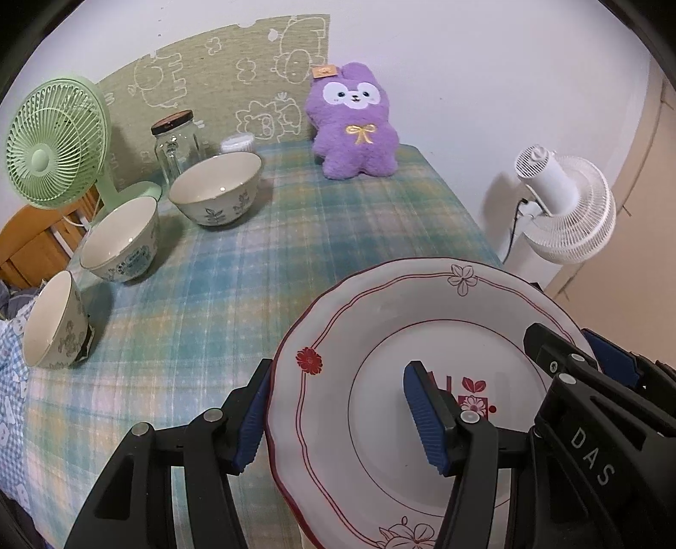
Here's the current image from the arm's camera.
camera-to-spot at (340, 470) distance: 0.08 m.
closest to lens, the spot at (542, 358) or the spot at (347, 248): The spot at (542, 358).
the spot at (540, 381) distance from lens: 0.11 m.
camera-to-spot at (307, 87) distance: 0.40 m.
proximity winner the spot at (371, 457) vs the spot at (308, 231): The spot at (371, 457).
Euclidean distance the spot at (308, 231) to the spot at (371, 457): 0.26 m.
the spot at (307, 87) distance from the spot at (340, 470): 0.53 m.
